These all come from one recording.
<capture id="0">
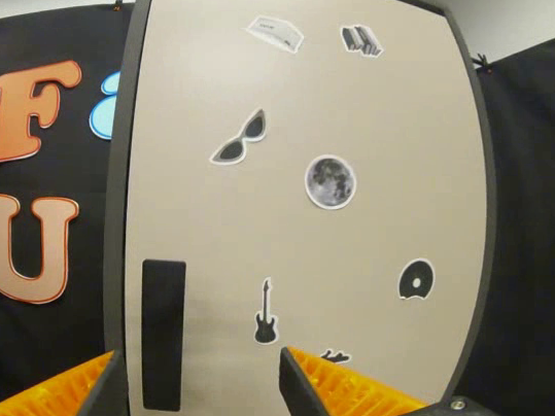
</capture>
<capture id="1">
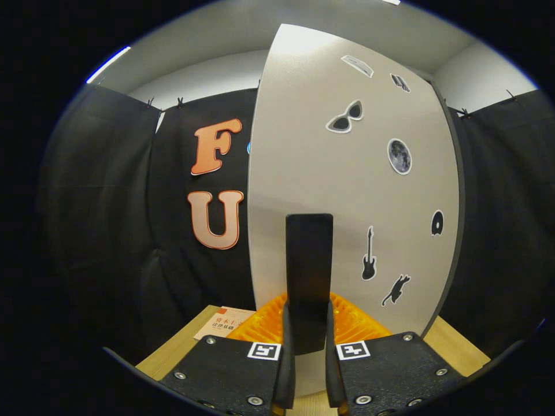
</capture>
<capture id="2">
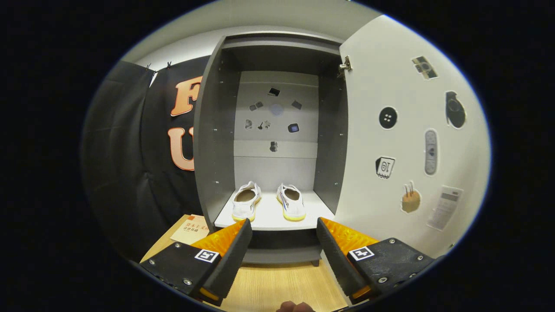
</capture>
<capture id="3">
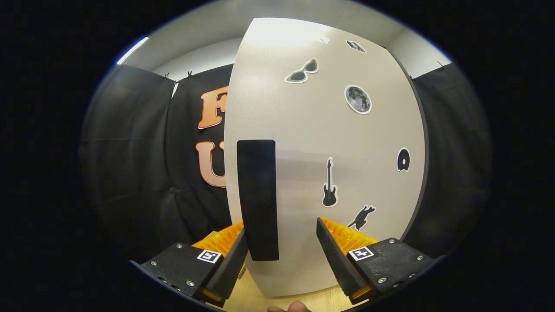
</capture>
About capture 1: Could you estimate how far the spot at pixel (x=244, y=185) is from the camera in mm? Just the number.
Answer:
807
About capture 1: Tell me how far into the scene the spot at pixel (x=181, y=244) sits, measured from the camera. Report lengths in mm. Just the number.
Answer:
868
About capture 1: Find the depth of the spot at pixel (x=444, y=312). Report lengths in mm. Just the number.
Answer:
597
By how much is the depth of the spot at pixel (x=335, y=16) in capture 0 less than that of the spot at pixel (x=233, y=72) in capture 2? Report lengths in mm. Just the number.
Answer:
93
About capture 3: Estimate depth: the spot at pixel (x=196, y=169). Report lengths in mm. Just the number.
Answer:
710
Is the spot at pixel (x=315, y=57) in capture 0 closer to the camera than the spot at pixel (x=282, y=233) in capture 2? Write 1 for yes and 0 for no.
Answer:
1
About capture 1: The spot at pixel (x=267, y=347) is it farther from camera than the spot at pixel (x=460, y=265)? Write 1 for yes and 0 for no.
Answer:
0
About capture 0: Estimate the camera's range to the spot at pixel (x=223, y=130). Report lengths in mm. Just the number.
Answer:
262
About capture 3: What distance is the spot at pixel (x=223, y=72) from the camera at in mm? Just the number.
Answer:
738
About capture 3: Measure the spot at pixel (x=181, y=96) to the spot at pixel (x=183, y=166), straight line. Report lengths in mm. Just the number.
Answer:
605
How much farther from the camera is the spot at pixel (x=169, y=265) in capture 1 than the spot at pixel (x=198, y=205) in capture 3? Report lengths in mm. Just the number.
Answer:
136
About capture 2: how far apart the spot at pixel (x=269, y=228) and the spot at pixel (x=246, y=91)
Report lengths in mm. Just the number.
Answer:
572
